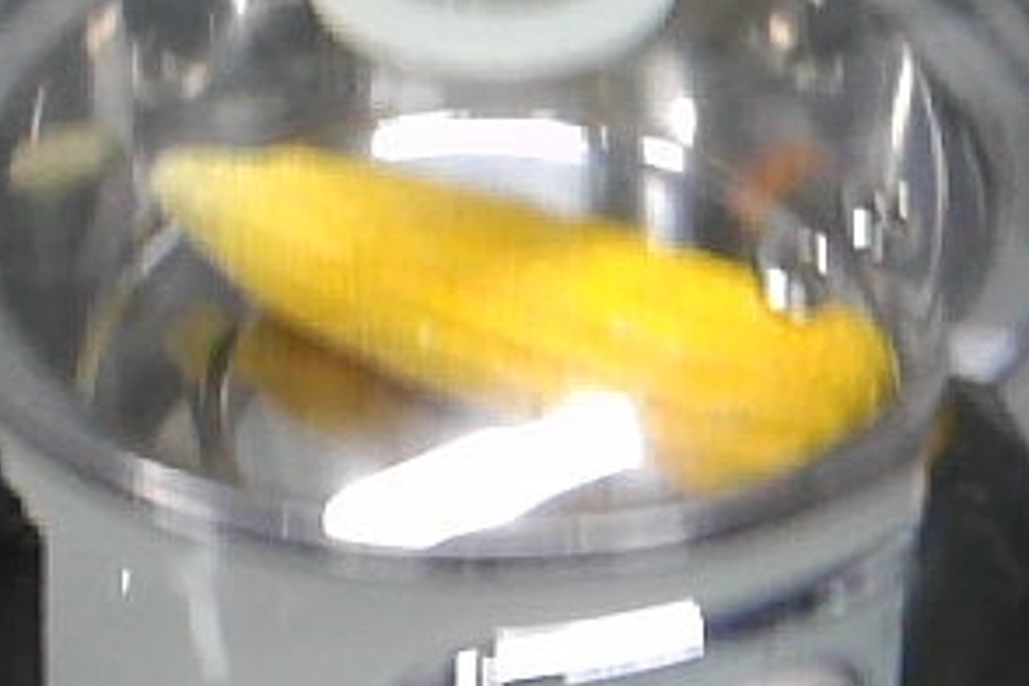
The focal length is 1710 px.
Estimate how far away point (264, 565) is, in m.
0.259
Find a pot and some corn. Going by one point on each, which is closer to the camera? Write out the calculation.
Pot: pixel (470, 579), depth ~ 25.6 cm
Corn: pixel (502, 302), depth ~ 36.0 cm
Depths: 25.6 < 36.0
Closer to the camera: pot
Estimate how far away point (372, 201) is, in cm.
38.4
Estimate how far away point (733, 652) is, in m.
0.269
